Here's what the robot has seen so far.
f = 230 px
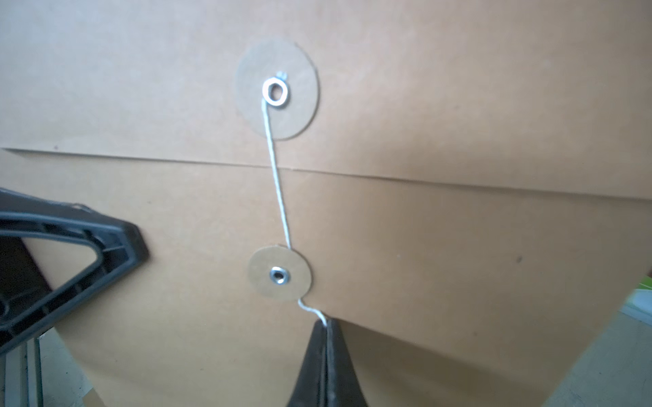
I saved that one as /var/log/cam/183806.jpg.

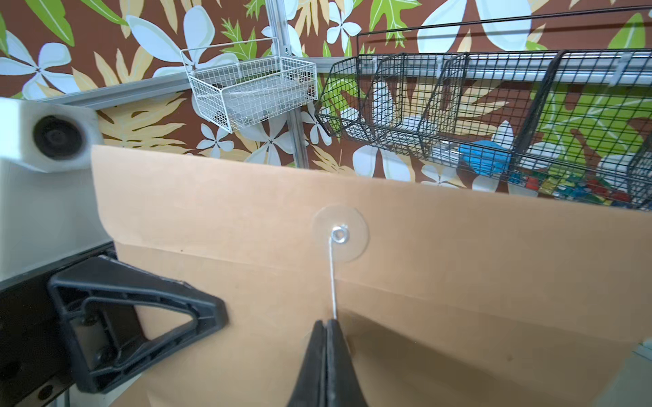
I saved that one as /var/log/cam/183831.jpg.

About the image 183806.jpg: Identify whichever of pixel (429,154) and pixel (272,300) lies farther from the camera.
I'd go with pixel (272,300).
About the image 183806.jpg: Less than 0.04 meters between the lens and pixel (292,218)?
No.
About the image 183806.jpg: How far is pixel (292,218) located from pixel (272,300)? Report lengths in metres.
The distance is about 0.035 meters.
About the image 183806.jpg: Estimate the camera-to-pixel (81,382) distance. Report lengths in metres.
Close to 0.392 meters.
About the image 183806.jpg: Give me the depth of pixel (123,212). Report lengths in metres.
It's about 0.084 meters away.
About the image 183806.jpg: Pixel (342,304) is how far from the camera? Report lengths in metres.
0.086 meters, roughly.
